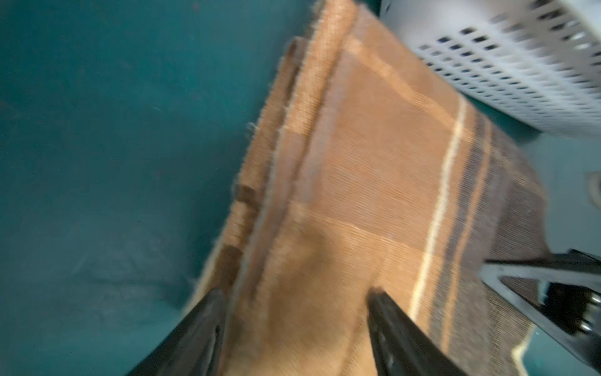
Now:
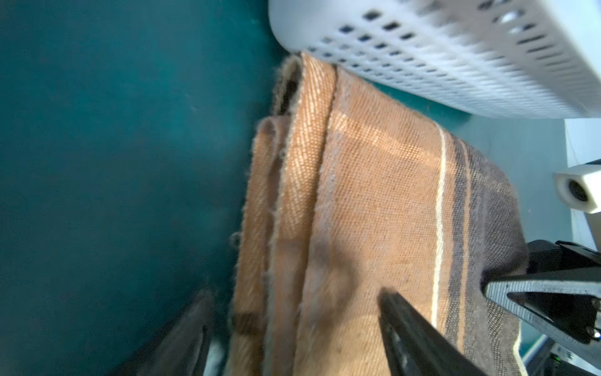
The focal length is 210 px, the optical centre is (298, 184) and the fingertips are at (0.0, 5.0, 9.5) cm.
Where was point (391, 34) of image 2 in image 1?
[478, 45]
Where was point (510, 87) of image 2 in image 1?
[579, 99]
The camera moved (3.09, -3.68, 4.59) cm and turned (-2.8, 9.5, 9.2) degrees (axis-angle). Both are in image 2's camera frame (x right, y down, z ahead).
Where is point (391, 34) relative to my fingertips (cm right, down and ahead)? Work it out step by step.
Match in image 1: (478, 45)
Lens distortion: small, but non-square pixels can throw off triangulation
Depth ≈ 8.8 cm
Right of the camera ≈ 3.9 cm
Down from the camera ≈ -5.8 cm
From the fingertips = (right, down, depth) - fingertips = (3.9, -5.8, 8.8) - (0.0, 5.0, 9.5) = (3.9, -10.8, -0.7) cm
Between the fingers? no
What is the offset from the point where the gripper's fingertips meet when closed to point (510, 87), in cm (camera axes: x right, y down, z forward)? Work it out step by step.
Match in image 1: (579, 99)
Lens distortion: small, but non-square pixels can throw off triangulation
Depth ≈ 13.7 cm
Right of the camera ≈ 13.9 cm
Down from the camera ≈ -5.9 cm
From the fingertips = (right, down, depth) - fingertips = (13.9, -5.9, 13.7) - (0.0, 5.0, 9.5) = (13.9, -10.9, 4.2) cm
Between the fingers? no
